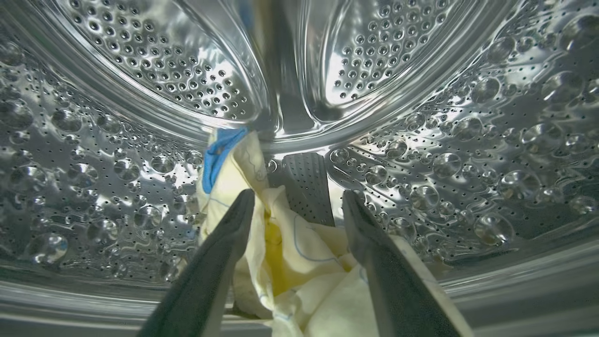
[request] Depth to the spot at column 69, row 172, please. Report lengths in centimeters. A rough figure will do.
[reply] 20 cm
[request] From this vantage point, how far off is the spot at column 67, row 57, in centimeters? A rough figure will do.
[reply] 23 cm
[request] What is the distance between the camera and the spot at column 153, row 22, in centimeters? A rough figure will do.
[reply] 23 cm
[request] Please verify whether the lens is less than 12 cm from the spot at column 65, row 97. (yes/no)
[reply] No
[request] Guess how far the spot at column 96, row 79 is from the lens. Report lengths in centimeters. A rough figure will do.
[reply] 25 cm
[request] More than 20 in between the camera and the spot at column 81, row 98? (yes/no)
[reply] No
